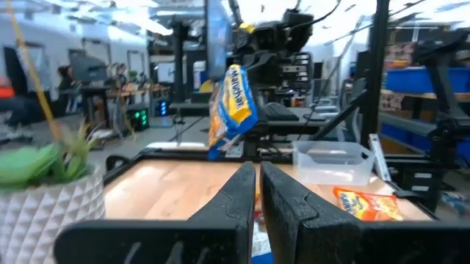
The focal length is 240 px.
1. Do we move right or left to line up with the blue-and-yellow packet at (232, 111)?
Left
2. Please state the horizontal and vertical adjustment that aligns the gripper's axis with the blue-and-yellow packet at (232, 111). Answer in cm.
Left by 1.8 cm and down by 3.8 cm
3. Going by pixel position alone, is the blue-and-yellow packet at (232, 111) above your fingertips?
Yes
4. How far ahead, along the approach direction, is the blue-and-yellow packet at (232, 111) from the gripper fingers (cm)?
26.6 cm
